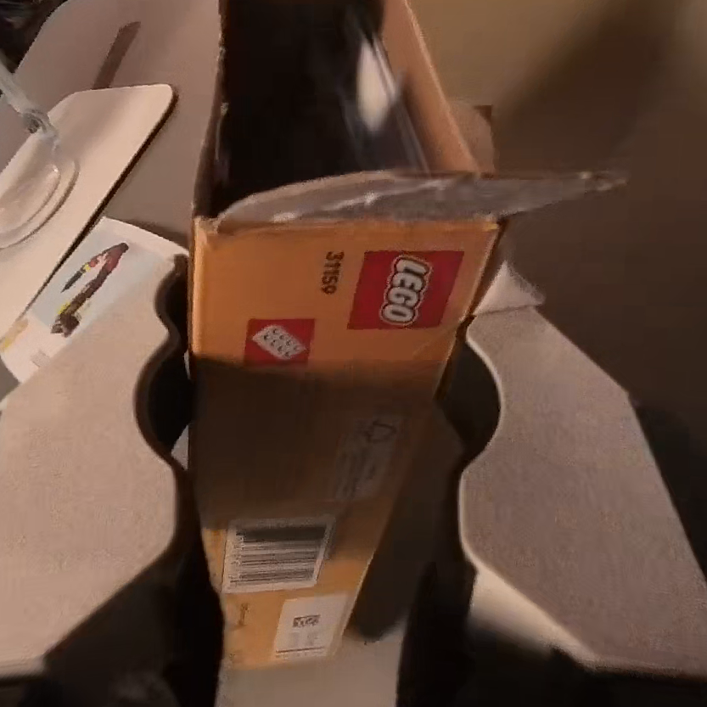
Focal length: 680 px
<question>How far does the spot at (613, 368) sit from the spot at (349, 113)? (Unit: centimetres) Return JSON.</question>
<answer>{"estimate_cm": 12.1}</answer>
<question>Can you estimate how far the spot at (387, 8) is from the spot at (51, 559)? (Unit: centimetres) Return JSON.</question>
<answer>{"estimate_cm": 13.8}</answer>
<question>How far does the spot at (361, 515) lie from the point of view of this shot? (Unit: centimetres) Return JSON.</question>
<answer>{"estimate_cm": 14.8}</answer>
